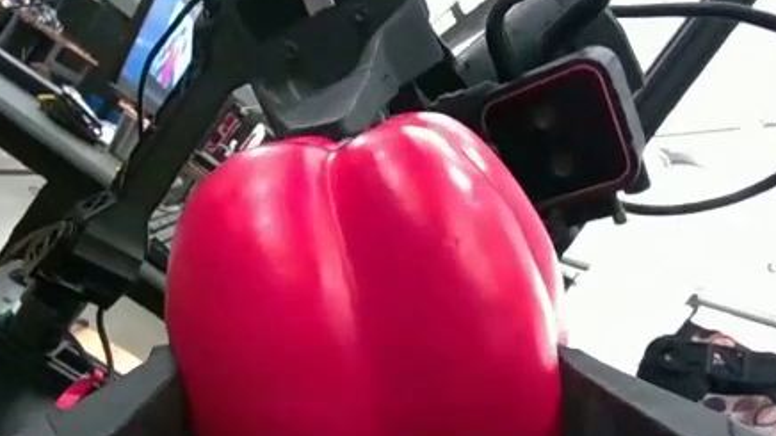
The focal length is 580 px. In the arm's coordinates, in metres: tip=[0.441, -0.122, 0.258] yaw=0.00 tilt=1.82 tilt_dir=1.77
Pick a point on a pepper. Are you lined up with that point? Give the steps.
Pepper: at (365, 331)
Spot straight below the gripper: below the image
Error right in the image ≈ -0.009 m
Error up in the image ≈ -0.021 m (measured parallel to the ground, though from here the point appears above the landing spot)
Image right, in the arm's axes = (cos(yaw), sin(yaw)) = (cos(0.00), sin(0.00)) = (1.000, 0.000)
Image up, in the arm's axes = (-sin(yaw), cos(yaw)) = (0.000, 1.000)
Move = error right × image right + error up × image up = -0.009 × (1.000, 0.000) + (-0.021) × (0.000, 1.000) = (-0.009, -0.021) m
Goal = tip + move = (0.441, -0.122) + (-0.009, -0.021) = (0.432, -0.143) m
Length of the move = √((-0.009)² + (-0.021)²) = 0.023 m
Lined up (within 0.02 m)? 0.023 ≥ 0.02, so no
